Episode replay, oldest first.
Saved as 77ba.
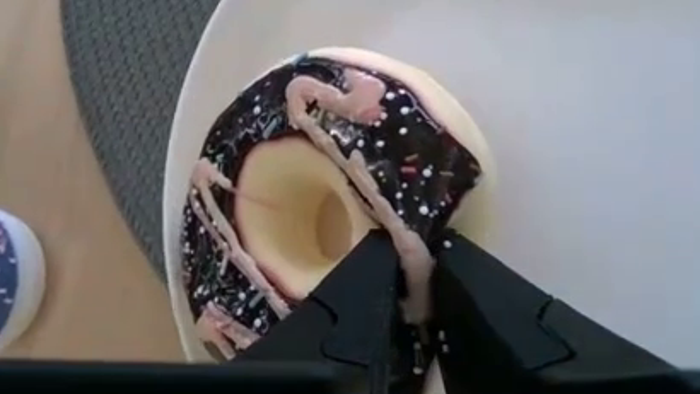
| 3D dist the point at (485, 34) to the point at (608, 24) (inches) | 1 |
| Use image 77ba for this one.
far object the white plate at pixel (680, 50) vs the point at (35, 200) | point at (35, 200) |
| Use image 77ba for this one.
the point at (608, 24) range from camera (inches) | 5 |
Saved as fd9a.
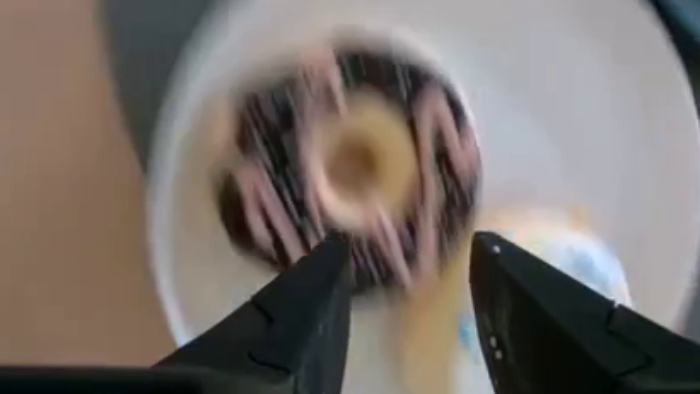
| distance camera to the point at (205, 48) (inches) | 6 |
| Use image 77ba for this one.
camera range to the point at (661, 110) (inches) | 5 |
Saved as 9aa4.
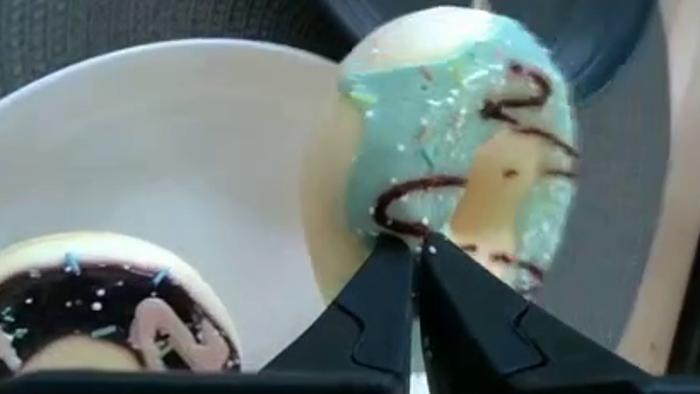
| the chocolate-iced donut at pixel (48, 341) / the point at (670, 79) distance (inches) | 12 |
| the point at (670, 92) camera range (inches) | 12 |
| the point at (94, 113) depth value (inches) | 5 |
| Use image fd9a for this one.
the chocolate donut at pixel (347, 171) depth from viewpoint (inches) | 6 |
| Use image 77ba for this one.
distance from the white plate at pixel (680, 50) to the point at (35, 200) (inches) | 7 |
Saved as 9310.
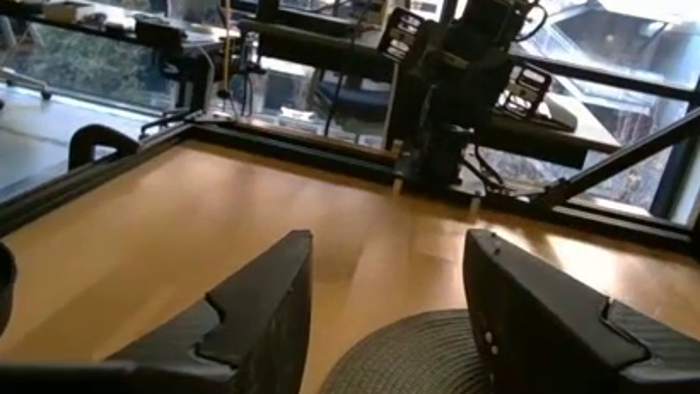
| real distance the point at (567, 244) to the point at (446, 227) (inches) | 6 |
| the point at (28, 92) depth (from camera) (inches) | 135 |
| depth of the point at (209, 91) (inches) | 83 |
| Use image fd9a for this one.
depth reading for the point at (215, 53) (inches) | 6 |
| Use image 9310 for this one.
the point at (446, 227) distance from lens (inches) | 27 |
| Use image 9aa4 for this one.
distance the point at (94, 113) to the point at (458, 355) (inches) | 4 |
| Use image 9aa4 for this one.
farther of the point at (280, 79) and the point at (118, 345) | point at (280, 79) |
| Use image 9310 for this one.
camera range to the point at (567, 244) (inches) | 27 |
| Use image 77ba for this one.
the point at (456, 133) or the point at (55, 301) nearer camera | point at (456, 133) |
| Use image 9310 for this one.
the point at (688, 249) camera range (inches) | 29 |
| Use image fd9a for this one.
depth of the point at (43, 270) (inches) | 7 |
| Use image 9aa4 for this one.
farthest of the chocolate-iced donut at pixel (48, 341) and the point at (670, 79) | point at (670, 79) |
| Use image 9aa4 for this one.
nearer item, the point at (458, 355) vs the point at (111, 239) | point at (458, 355) |
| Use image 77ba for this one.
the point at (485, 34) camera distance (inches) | 5 |
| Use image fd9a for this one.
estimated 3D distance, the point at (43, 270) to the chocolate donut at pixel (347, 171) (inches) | 4 |
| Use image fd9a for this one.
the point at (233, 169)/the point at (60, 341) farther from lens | point at (60, 341) |
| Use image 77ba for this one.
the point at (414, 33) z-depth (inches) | 6 |
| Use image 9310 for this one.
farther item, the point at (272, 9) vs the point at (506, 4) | point at (272, 9) |
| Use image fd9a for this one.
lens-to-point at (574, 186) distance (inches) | 8 |
